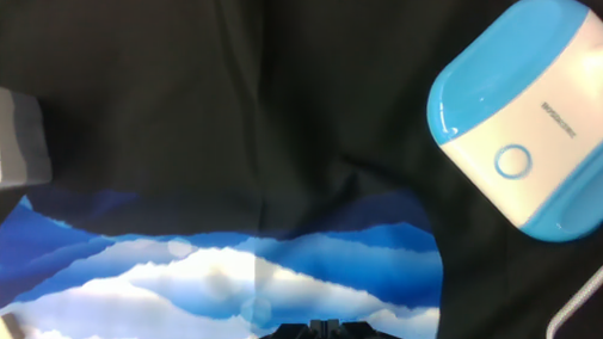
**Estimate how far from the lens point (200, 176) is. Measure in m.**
roughly 0.433m

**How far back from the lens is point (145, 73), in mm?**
roughly 435mm

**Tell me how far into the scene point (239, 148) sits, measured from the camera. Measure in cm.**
roughly 42.9cm

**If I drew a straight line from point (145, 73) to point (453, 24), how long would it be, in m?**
roughly 0.248m

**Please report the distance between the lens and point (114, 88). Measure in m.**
roughly 0.437m

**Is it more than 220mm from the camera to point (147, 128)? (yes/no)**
yes

